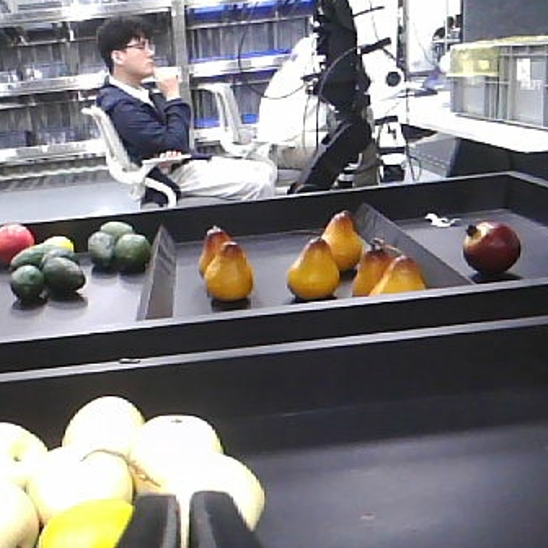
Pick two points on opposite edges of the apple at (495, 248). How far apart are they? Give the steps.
Physical size ≈ 7.9 cm
Endpoints: (464, 248), (521, 248)
Apparent size = 521 − 464 = 57 px
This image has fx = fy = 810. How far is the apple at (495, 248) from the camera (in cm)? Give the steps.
Distance = focal length × physical size ÷ apparent size = 810 × 7.9 ÷ 57 = 112.3 cm
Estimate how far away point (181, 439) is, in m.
0.660
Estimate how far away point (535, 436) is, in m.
0.744
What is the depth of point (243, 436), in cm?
79.9
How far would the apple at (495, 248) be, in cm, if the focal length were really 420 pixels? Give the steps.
Distance = focal length × physical size ÷ apparent size = 420 × 7.9 ÷ 57 = 58.2 cm
